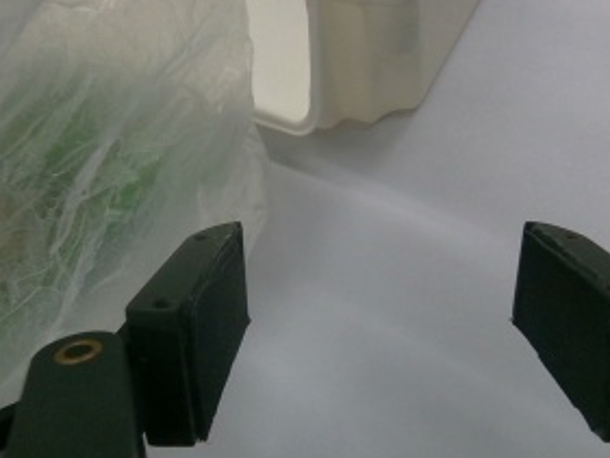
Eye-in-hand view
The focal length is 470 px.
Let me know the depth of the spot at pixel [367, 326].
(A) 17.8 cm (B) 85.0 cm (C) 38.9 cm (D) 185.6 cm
A
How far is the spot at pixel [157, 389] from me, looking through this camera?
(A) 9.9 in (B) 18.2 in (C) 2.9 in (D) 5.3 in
C
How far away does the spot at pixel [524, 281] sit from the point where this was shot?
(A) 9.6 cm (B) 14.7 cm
A
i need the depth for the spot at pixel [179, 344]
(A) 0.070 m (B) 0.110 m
A
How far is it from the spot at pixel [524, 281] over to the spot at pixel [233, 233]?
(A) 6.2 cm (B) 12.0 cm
A
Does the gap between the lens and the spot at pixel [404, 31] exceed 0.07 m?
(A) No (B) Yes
B
